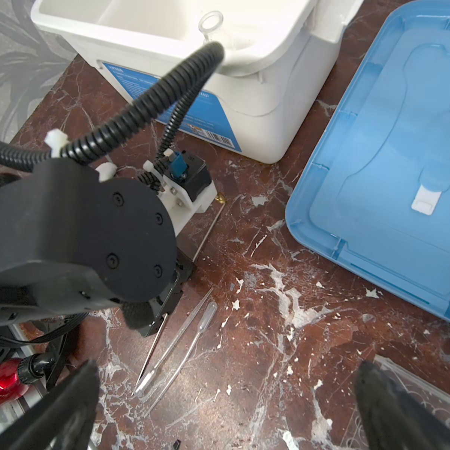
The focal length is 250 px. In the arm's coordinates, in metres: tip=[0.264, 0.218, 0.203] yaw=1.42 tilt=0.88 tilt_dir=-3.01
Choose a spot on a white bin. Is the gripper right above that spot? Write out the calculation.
White bin: at (131, 38)
Going straight down, the gripper lands at: (280, 344)
Error right in the image ≈ -0.084 m
Error up in the image ≈ 0.230 m
Image right, in the arm's axes = (cos(yaw), sin(yaw)) = (cos(1.42), sin(1.42)) = (0.150, 0.989)
Image up, in the arm's axes = (-sin(yaw), cos(yaw)) = (-0.989, 0.150)
Move = error right * image right + error up * image up = -0.084 * (0.150, 0.989) + 0.230 * (-0.989, 0.150) = (-0.240, -0.049) m
Target = tip + move = (0.264, 0.218) + (-0.240, -0.049) = (0.024, 0.169) m
Distance to move = sqrt((-0.240)^2 + (-0.049)^2) = 0.245 m
Lined up (within 0.02 m)? 0.245 >= 0.02, so no
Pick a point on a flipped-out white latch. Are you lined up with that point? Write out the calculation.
Flipped-out white latch: at (426, 197)
Going straight down, the gripper lands at: (280, 344)
Error right in the image ≈ 0.162 m
Error up in the image ≈ 0.132 m
Image right, in the arm's axes = (cos(yaw), sin(yaw)) = (cos(1.42), sin(1.42)) = (0.150, 0.989)
Image up, in the arm's axes = (-sin(yaw), cos(yaw)) = (-0.989, 0.150)
Move = error right * image right + error up * image up = 0.162 * (0.150, 0.989) + 0.132 * (-0.989, 0.150) = (-0.106, 0.180) m
Target = tip + move = (0.264, 0.218) + (-0.106, 0.180) = (0.158, 0.398) m
Distance to move = sqrt((-0.106)^2 + 0.180^2) = 0.209 m
Lined up (within 0.02 m)? 0.209 >= 0.02, so no
